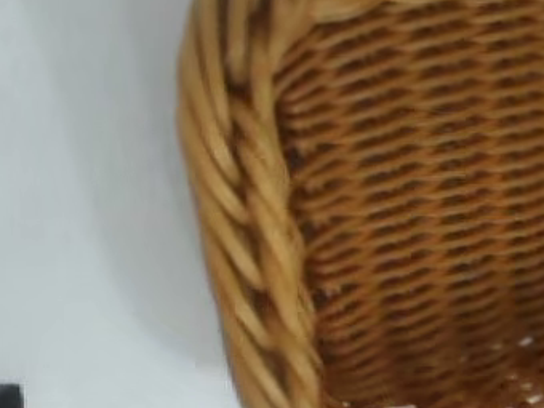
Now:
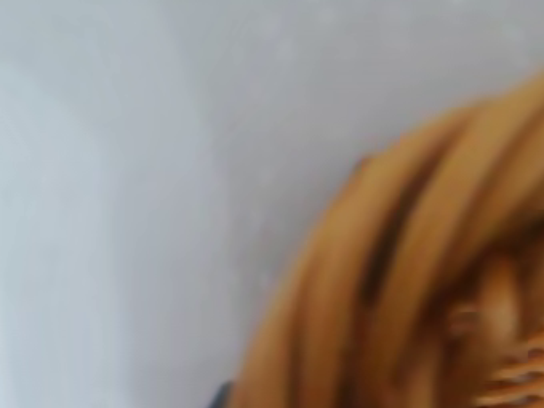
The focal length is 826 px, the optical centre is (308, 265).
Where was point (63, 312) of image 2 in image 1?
[58, 174]
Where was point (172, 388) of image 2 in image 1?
[142, 236]
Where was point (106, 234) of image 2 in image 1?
[89, 113]
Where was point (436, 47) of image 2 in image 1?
out of view
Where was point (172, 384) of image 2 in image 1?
[142, 234]
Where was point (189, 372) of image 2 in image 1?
[155, 224]
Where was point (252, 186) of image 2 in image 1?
hidden
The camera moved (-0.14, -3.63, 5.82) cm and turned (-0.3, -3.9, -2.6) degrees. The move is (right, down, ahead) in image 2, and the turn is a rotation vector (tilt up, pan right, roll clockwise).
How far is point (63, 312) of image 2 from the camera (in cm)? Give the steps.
Match in image 1: (58, 174)
Lens distortion: small
Corrected for the turn = (58, 174) rotated by (0.3, 3.9, 2.6) degrees = (122, 161)
Disparity in y = 161 - 312 = -151 px
Pixels from centre = 161 - 265 = -104 px
Depth = (focal length * move down - pixels from centre * move ahead) / disparity = (826 * (-3.63) - (-104) * 5.82) / (-151) = (-2998.38 - (-605.28)) / (-151) = -2393.1 / (-151) = 15.8 cm
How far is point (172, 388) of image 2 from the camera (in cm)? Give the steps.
Match in image 1: (142, 236)
Lens distortion: small
Corrected for the turn = (142, 236) rotated by (0.3, 3.9, 2.6) degrees = (201, 226)
Disparity in y = 226 - 388 = -162 px
Pixels from centre = 226 - 265 = -39 px
Depth = (focal length * move down - pixels from centre * move ahead) / disparity = (826 * (-3.63) - (-39) * 5.82) / (-162) = (-2998.38 - (-226.98)) / (-162) = -2771.4 / (-162) = 17.1 cm
